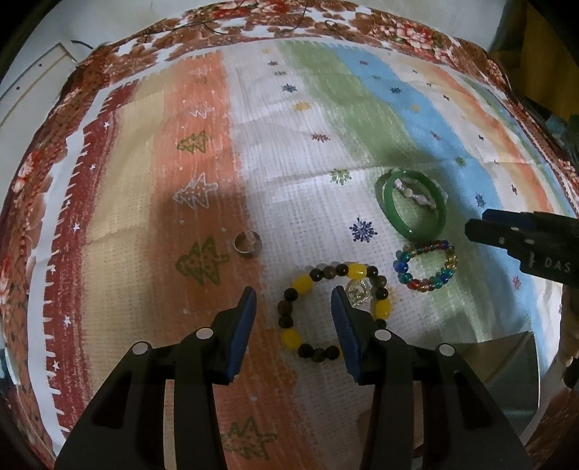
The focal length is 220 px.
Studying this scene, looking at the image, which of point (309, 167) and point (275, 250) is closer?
point (275, 250)

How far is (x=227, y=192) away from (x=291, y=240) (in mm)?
73

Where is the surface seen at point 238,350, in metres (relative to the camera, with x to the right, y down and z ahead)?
(-0.022, 0.044, 0.079)

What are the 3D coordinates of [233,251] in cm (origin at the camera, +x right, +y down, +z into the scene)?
(-4.6, 1.0, 16.7)

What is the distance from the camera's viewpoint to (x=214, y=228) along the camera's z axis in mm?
173

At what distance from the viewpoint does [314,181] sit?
197mm

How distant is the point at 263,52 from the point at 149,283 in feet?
1.443

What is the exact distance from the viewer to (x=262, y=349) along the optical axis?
13.7cm

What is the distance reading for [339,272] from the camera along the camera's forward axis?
0.527ft

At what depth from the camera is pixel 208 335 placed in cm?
7.5

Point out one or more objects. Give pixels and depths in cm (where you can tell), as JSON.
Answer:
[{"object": "floral tablecloth", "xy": [398, 32]}, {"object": "green bangle", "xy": [398, 220]}, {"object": "silver ring", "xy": [247, 245]}, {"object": "striped cloth", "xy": [308, 108], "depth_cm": 24.5}, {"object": "clear ring", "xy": [358, 294]}, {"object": "yellow-and-dark bead bracelet", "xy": [289, 338]}]

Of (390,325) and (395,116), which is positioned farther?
(395,116)

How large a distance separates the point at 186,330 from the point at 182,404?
10.8cm

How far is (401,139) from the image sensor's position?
23.7 cm

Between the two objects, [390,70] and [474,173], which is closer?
[474,173]

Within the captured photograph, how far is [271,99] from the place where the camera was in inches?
9.82

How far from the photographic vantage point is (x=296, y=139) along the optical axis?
21.9 cm

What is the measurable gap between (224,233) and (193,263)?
35mm
